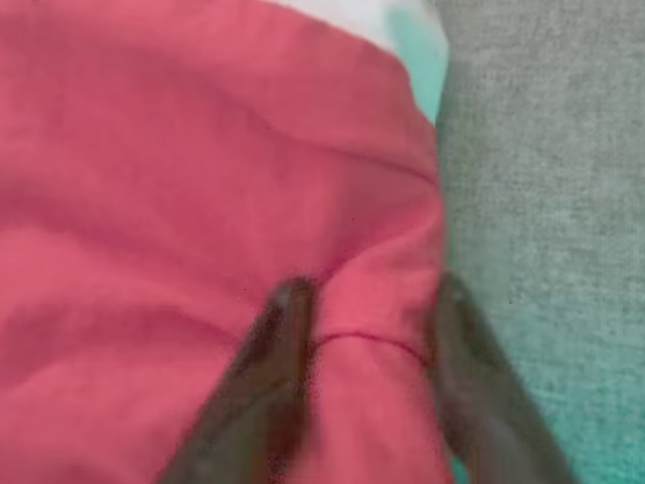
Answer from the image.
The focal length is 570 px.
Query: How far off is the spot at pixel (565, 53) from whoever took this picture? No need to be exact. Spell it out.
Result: eleven centimetres
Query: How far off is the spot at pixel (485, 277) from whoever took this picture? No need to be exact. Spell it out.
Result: ten centimetres
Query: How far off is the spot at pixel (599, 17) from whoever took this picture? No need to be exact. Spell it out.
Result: eleven centimetres
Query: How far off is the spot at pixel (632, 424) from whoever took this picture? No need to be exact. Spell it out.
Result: nine centimetres
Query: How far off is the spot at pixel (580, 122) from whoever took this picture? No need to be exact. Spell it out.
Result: eleven centimetres
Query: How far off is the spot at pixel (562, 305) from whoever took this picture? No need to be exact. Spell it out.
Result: ten centimetres
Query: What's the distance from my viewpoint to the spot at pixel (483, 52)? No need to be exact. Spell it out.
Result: twelve centimetres
